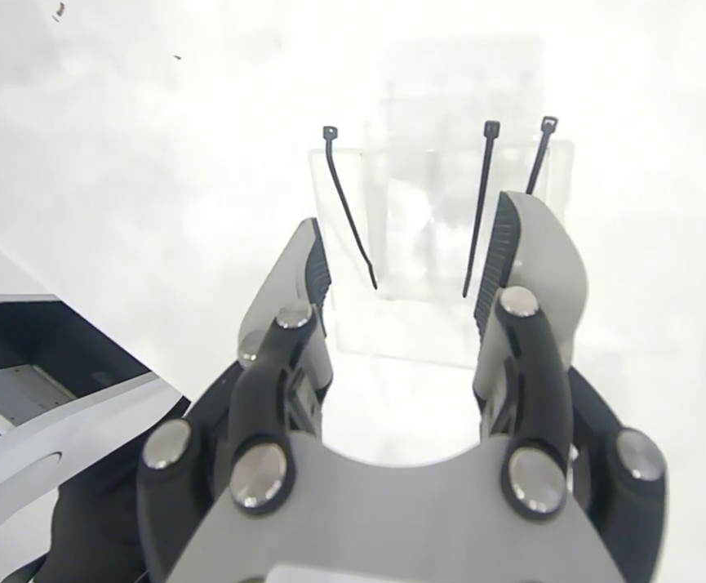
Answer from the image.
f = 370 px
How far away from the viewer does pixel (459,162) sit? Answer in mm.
150

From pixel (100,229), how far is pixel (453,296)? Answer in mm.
237

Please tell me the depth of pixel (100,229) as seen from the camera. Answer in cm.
26.5

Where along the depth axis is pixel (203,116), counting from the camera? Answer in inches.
7.5

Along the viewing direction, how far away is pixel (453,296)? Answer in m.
0.185

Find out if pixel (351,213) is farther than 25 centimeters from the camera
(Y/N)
N.

